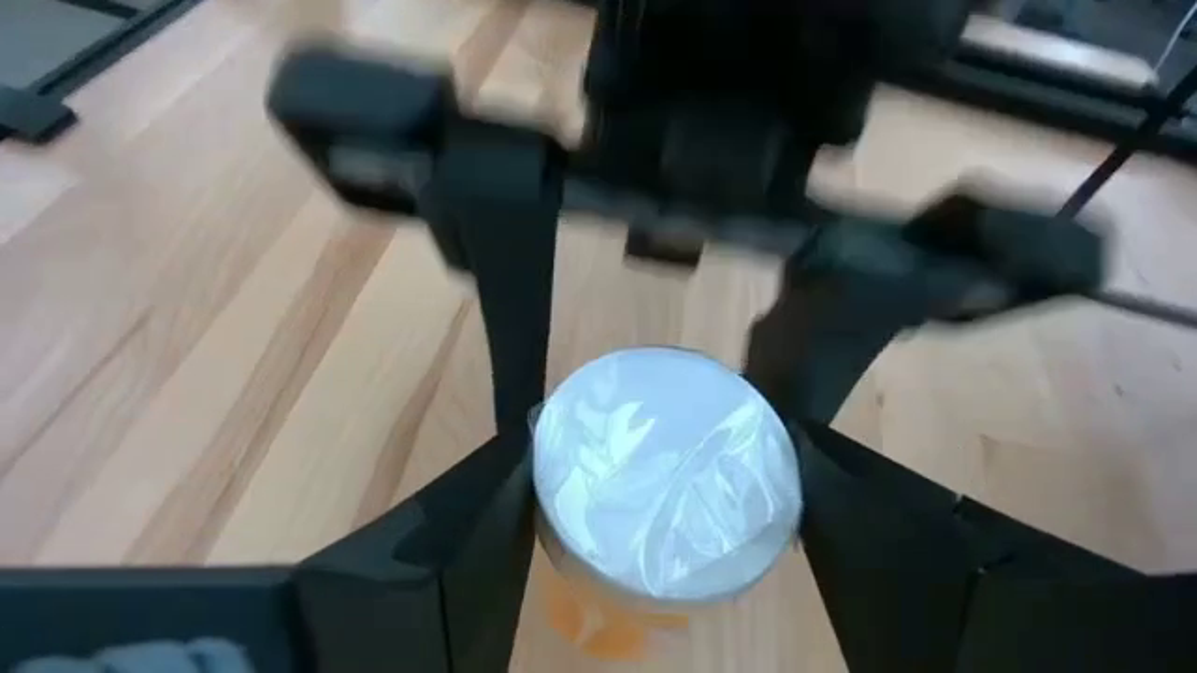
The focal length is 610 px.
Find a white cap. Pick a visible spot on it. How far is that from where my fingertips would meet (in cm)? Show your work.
Where the fingertips would meet: pixel (660, 442), depth ≈ 10.9 cm
White cap: pixel (666, 483), depth ≈ 9.7 cm
Ahead = object depth - fingertip depth = 9.7 - 10.9 = -1.2 cm
Right of the fingertips ≈ 0.0 cm
Down from the fingertips ≈ 0.5 cm
Total distance = √(ahead² + right² + down²) = √((-1.2)² + 0.0² + 0.5²) = 1.3 cm
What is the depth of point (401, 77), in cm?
12.5
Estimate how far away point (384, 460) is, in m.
0.22
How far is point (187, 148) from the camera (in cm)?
29.5
